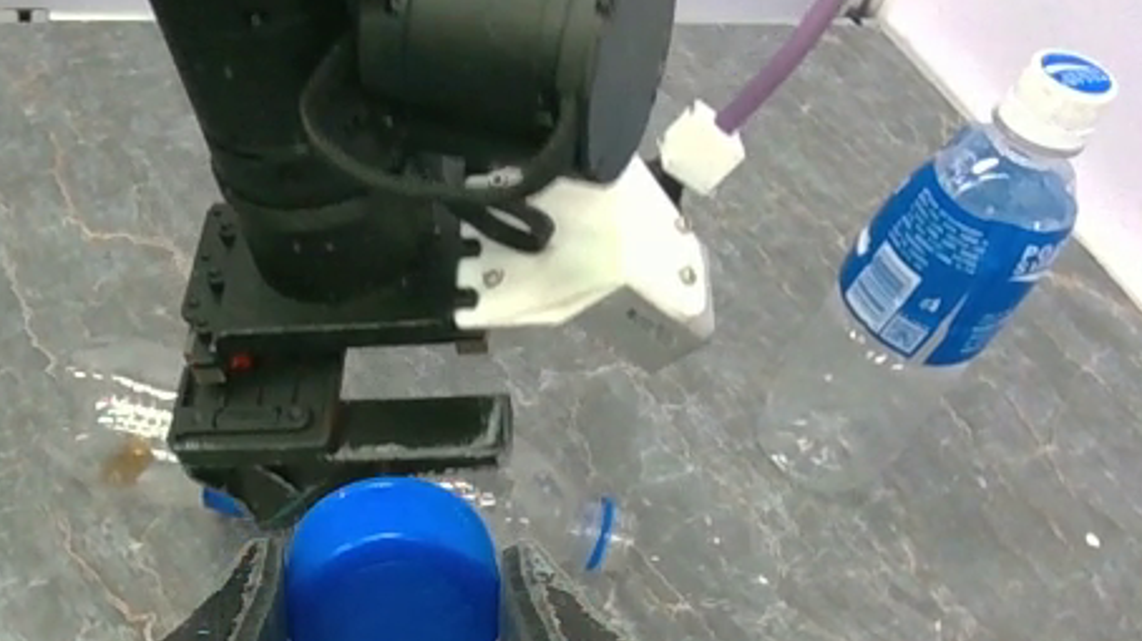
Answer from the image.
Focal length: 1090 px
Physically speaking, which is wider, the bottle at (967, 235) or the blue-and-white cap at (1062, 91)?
bottle
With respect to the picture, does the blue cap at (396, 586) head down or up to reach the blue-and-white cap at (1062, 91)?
up
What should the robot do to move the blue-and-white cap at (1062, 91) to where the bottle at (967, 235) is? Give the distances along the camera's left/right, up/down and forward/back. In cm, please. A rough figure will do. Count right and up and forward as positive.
(-2, -4, 3)
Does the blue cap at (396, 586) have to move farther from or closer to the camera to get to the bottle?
farther
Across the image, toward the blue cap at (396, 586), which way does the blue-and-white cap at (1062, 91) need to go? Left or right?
left
